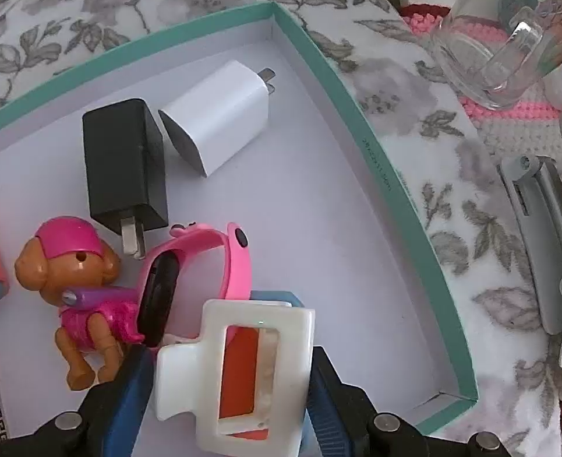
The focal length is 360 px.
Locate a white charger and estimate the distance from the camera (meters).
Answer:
[222,120], 0.143 meters

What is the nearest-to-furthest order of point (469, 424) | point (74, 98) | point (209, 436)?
point (209, 436)
point (469, 424)
point (74, 98)

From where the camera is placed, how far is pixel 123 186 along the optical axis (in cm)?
13.2

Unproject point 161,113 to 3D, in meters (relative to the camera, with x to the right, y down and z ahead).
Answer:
(-0.050, -0.050, 0.142)

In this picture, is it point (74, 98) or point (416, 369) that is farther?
point (74, 98)

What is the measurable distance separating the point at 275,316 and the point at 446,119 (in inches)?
6.74

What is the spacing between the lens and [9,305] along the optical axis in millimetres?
149

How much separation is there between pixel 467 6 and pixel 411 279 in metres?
0.21

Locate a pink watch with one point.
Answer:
[215, 255]

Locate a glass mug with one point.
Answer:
(512, 39)

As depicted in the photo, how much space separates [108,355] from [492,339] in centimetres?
18.6

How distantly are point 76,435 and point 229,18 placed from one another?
207 mm

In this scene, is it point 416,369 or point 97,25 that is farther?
point 97,25

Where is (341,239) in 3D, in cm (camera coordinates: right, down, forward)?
(2.9, 0.5, 17.1)

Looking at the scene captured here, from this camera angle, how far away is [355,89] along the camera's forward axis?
0.656ft

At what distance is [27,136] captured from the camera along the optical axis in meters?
0.18

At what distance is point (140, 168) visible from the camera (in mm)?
134

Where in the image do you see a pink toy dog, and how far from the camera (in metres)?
(80, 290), 0.122 metres

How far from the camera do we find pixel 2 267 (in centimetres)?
15.1

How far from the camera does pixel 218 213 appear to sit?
17.1cm

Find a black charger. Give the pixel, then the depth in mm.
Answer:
[122, 165], 134 mm

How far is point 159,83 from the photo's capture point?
0.631 feet
